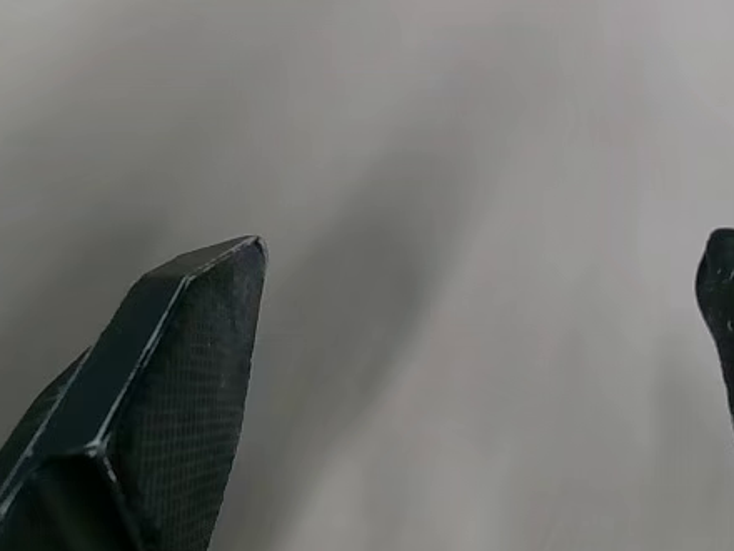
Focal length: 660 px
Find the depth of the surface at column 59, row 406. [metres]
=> 0.064
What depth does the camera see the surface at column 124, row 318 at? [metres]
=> 0.072
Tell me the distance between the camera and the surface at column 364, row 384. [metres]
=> 0.152
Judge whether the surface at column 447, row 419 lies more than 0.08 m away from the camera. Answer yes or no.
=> Yes.
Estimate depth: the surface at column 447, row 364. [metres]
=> 0.158
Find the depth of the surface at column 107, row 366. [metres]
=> 0.067
